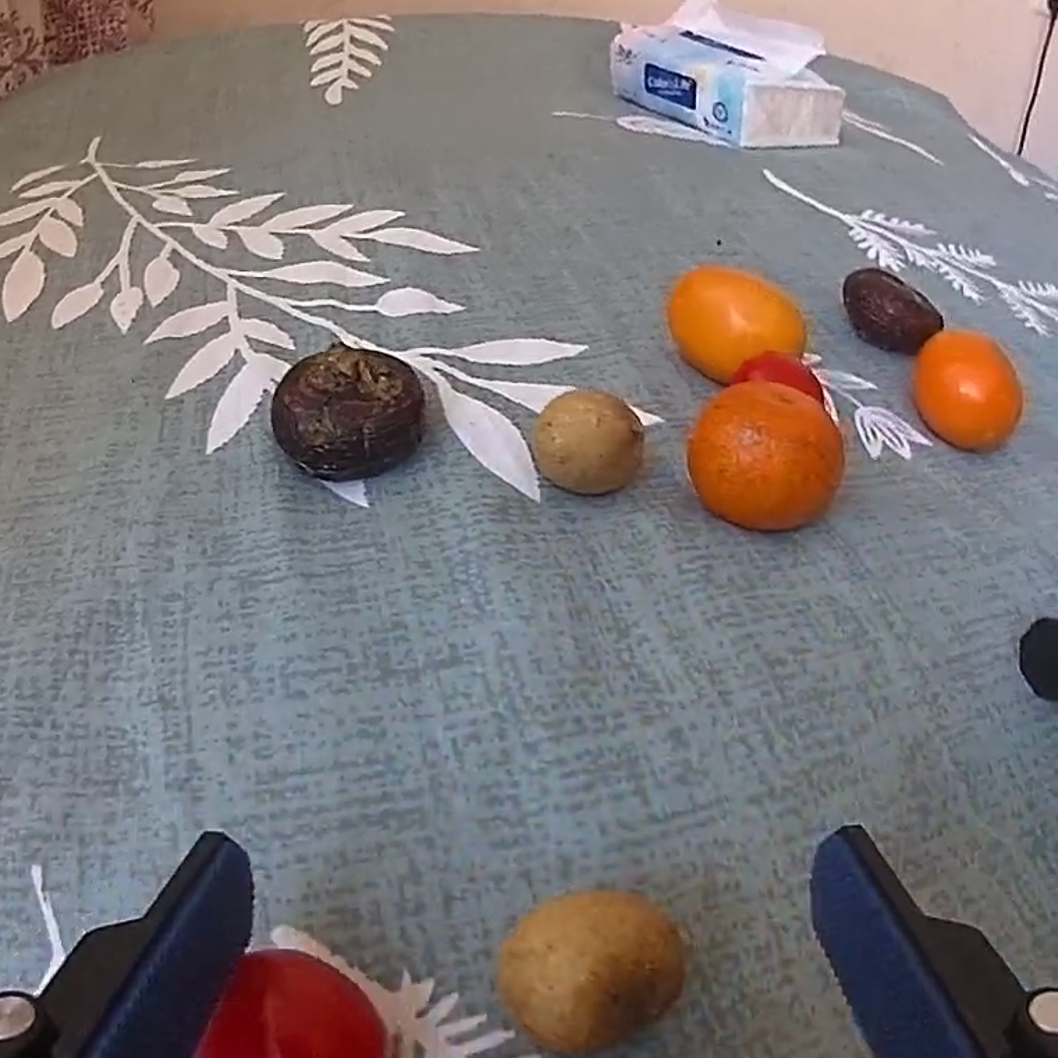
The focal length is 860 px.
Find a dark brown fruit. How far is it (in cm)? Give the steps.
Location: (344, 416)
Edge pixels: (270, 414), (426, 414)
Apparent span = 426 - 270 = 156 px
Real span: about 4.0 cm
Depth = focal length * real span / apparent span = 860 * 4.0 / 156 = 22.1 cm
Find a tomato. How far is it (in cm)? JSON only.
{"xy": [293, 1044], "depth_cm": 9.7}
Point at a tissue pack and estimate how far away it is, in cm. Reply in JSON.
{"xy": [723, 84], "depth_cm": 41.5}
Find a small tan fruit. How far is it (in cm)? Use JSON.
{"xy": [588, 973], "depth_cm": 11.3}
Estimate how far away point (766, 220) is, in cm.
36.0
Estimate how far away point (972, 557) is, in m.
0.210
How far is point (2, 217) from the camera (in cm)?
30.7
